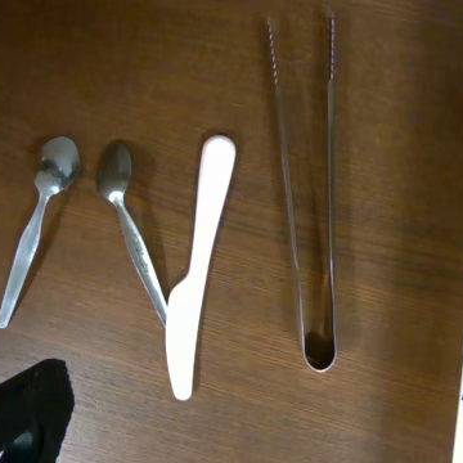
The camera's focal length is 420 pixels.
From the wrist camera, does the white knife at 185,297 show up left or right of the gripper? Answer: left
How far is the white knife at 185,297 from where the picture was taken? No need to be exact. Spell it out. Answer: twenty-eight centimetres
